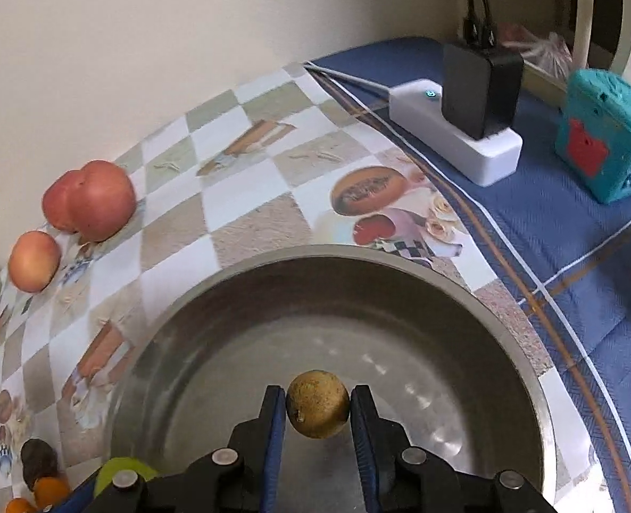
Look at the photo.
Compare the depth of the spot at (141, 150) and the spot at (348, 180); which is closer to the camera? spot at (348, 180)
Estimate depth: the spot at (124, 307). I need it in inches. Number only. 8.8
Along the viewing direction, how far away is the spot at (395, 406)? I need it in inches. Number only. 5.9
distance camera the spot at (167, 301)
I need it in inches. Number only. 8.4
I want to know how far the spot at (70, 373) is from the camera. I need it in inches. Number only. 8.2
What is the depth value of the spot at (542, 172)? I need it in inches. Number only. 8.1
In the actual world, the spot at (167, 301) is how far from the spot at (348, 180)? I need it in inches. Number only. 6.0
